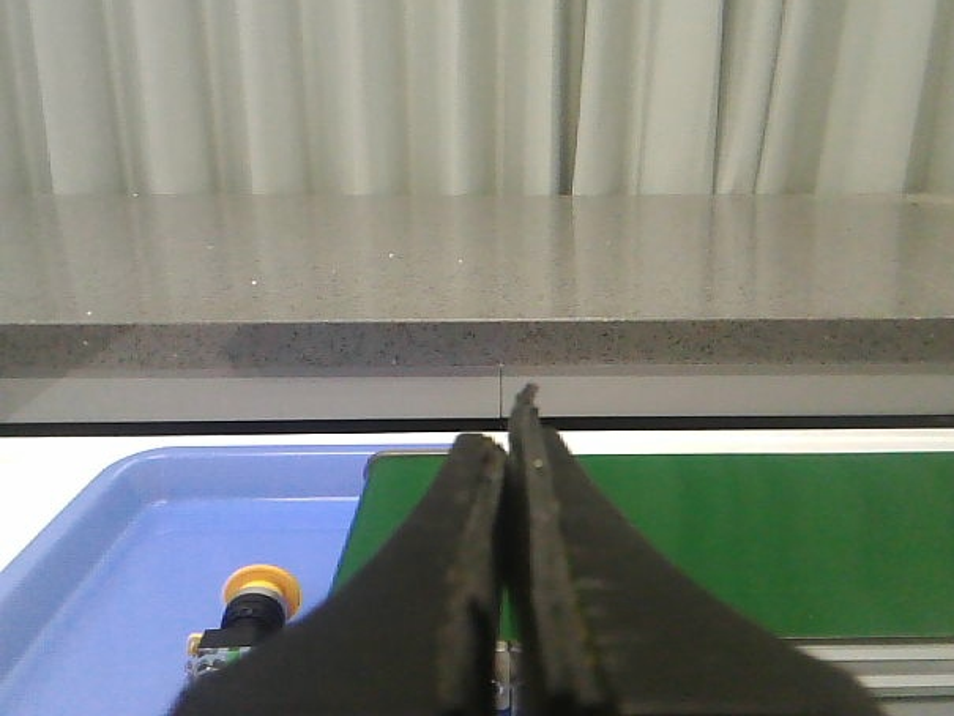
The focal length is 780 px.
Where would you grab the button near x=254, y=606, its right or left side, to pull it in toward the middle of the image? Answer: right
Seen from the camera, would moving rightward make the gripper's sideways miss of the button near x=254, y=606 worse? Answer: yes
After exchanging the two side halves of this picture, would the right half contain the part of the blue tray near x=95, y=559? Answer: yes
